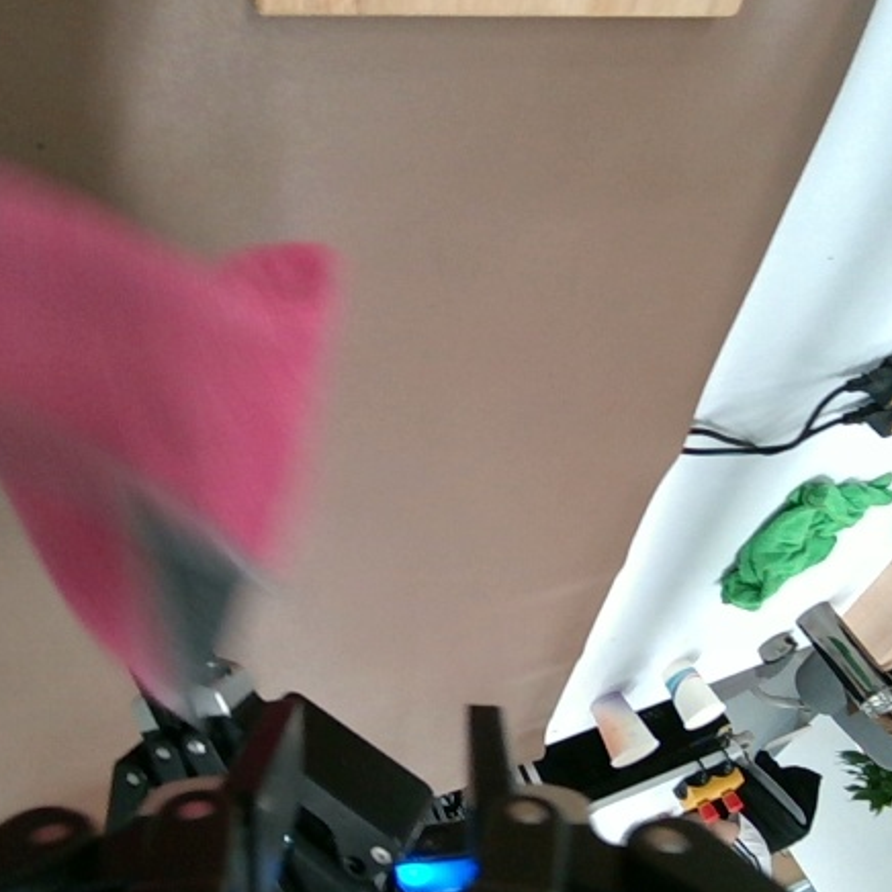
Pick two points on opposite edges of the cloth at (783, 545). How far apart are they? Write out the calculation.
Real span ≈ 21.1 cm
Opposite edges: (723, 597), (860, 480)
Span in pixels = √((860 - 723)² + (597 - 480)²) = 180 px
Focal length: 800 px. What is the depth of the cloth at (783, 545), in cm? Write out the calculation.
Distance from the camera = focal length · real span / span in pixels = 800 · 21.1 / 180 = 93.8 cm
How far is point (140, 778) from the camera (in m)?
0.304
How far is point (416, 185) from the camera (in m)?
0.401
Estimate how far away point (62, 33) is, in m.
0.296
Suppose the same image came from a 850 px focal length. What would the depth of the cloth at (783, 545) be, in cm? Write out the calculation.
Distance from the camera = focal length · real span / span in pixels = 850 · 21.1 / 180 = 99.6 cm
